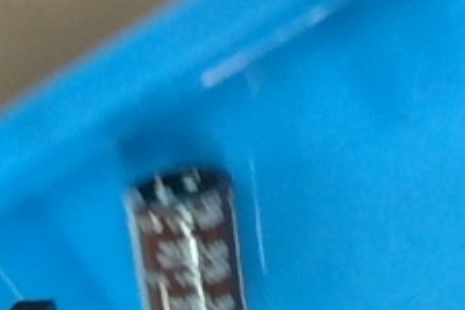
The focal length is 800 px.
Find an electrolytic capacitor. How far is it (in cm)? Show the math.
Location: (189, 263)
Edge pixels: (139, 269), (240, 257)
Span in pixels = sqrt((240 - 139)**2 + (269 - 257)**2) = 102 px
Real span ~ 2.7 cm
Distance from the camera = focal length * real span / span in pixels = 800 * 2.7 / 102 = 21.2 cm
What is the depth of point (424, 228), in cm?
23.5
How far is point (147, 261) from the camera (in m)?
0.214
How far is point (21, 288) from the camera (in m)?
0.250
